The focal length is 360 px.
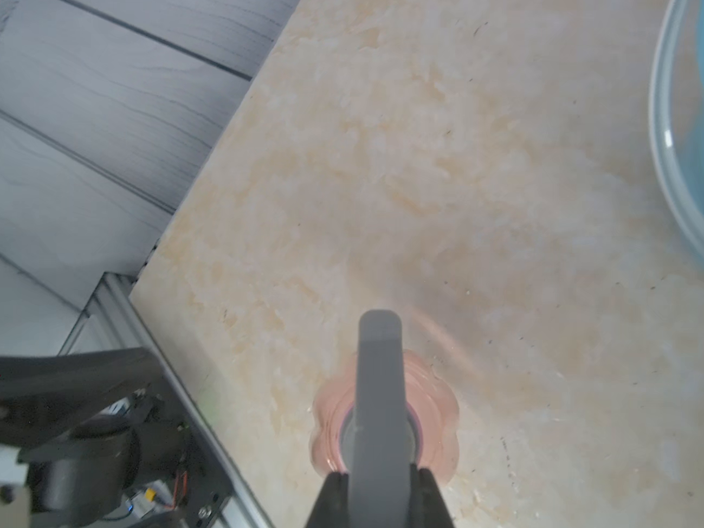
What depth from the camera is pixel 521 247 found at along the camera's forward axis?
31.3 cm

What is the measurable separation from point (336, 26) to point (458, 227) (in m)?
0.317

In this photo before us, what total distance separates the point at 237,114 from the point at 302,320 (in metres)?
0.315

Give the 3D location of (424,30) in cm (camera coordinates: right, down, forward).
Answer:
(8.4, -24.8, 41.3)

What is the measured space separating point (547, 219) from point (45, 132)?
1.911 ft

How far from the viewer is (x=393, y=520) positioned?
75 millimetres

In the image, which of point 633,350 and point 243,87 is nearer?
point 633,350

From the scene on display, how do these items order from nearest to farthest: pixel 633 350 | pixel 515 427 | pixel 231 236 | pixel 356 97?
pixel 633 350 < pixel 515 427 < pixel 356 97 < pixel 231 236

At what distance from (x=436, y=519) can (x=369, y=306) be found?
1.005 ft

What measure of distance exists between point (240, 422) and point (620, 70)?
1.657 feet

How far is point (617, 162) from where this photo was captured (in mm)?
288

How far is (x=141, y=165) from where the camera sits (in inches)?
22.02

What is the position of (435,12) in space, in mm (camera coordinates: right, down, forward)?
(96, -265, 410)

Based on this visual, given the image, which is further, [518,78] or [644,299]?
[518,78]

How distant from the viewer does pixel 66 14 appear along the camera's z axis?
435 millimetres

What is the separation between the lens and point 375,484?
8.1cm

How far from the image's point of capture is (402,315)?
0.359m

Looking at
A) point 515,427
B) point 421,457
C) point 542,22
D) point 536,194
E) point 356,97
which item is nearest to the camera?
point 421,457

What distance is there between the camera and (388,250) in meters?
0.381

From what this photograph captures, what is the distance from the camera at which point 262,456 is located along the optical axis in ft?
1.345

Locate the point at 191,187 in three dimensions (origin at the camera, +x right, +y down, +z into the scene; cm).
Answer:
(-25.8, -11.5, 61.3)

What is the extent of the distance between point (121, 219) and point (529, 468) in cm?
61.2

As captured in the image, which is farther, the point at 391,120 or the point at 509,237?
the point at 391,120
